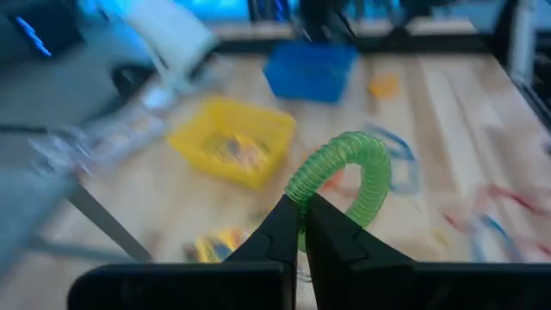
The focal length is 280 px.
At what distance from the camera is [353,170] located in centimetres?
39.1

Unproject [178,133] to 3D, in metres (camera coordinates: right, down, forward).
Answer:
(-0.143, -0.035, 0.404)

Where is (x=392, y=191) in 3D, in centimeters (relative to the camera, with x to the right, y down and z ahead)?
(14.8, 4.4, 35.9)

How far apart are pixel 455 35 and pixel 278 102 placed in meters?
0.427

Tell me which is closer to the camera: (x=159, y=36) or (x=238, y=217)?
(x=238, y=217)

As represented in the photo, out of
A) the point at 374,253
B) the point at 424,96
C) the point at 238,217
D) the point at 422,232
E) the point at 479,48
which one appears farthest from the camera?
the point at 479,48

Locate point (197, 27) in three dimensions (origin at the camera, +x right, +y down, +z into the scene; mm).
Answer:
(-149, -243, 520)

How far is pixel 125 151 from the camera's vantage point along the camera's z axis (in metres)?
0.463

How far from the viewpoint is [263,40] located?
0.696 metres

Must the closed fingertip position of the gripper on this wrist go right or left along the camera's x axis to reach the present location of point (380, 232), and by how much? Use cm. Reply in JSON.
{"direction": "right", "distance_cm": 10.9}

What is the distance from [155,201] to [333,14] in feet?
1.645

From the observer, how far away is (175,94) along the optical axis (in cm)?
56.4

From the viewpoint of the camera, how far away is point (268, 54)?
2.180 feet

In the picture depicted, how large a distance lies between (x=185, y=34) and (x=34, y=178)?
1.241ft

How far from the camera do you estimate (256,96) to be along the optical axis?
0.550 meters

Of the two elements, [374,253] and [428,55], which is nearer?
[374,253]

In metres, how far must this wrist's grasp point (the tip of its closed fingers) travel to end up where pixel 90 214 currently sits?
0.210

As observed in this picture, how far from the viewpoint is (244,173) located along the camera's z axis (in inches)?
13.79

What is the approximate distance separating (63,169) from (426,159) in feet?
1.750

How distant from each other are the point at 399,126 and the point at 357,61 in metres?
0.224

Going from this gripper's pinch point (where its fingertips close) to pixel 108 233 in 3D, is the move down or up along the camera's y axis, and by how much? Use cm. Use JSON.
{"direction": "down", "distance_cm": 5.1}

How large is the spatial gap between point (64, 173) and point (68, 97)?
2.495m

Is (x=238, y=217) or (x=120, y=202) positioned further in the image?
(x=120, y=202)

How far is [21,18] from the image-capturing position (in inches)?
105.15

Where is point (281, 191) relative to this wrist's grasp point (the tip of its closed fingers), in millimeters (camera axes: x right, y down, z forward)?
(-4, 27, 268)

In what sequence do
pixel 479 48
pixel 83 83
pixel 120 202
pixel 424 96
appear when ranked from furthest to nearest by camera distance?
pixel 83 83 > pixel 479 48 > pixel 424 96 > pixel 120 202

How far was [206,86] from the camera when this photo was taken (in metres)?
0.589
